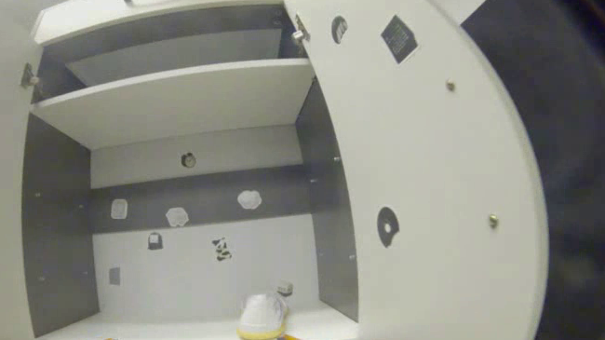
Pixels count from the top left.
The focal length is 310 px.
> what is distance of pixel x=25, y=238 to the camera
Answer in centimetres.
28.3 cm.
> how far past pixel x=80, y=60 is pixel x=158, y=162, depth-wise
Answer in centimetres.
16.0 cm.
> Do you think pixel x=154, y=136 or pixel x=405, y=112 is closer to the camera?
Pixel x=405, y=112.
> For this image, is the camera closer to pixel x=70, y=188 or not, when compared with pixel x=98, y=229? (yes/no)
Yes.
